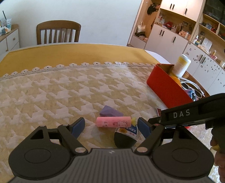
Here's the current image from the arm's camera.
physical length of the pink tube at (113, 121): 5 cm
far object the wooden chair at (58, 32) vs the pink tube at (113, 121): the wooden chair
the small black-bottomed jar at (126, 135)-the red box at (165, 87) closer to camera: the small black-bottomed jar
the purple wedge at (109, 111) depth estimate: 17 cm
